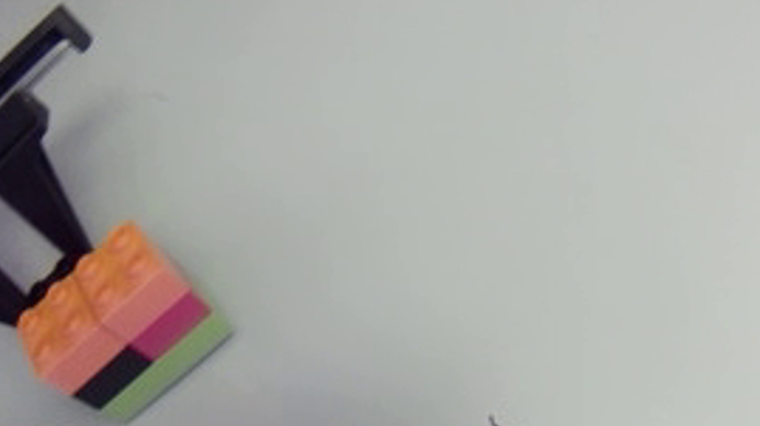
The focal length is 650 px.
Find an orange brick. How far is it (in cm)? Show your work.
Pixel: (131, 283)
Edge pixels: (95, 311), (158, 254)
Size in pixels = sqrt((158 - 95)**2 + (311 - 254)**2) = 85 px
Physical size ~ 3.1 cm
Depth = focal length * physical size / size in pixels = 650 * 3.1 / 85 = 23.7 cm
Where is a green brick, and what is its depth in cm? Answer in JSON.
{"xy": [179, 359], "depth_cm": 25.2}
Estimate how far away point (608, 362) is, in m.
0.220
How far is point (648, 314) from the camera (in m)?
0.224
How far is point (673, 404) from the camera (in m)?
0.205
